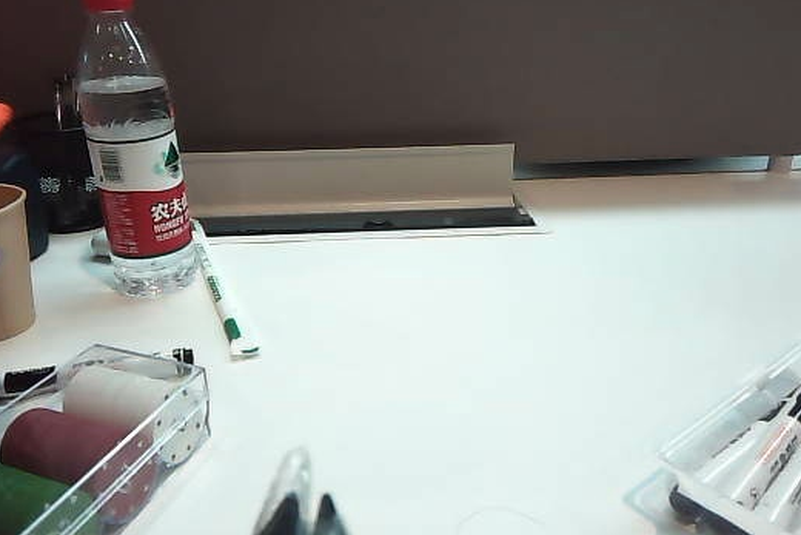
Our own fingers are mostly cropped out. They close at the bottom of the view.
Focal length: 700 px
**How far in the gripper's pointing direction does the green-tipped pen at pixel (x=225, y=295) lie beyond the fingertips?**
roughly 37.1 centimeters

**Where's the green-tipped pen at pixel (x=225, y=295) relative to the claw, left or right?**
left

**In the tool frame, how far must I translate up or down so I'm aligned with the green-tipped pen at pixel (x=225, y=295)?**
down by 20.8 centimeters

